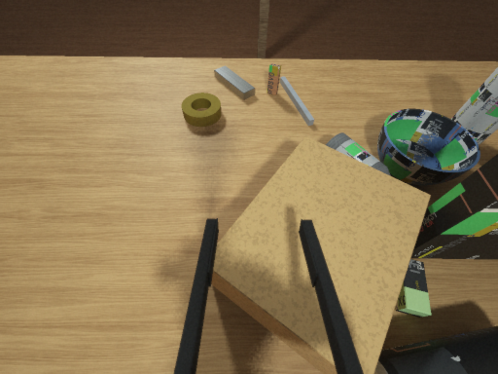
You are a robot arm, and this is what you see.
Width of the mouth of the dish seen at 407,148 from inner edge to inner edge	0.110 meters
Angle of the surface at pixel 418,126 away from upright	15°
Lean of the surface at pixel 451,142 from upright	14°
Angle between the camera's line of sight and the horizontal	56°
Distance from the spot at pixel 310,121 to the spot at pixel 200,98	0.183 meters
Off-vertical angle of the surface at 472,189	0°
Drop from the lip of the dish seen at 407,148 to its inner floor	0.045 meters
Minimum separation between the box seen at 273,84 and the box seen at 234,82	0.023 meters
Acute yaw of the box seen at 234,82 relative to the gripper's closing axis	51°
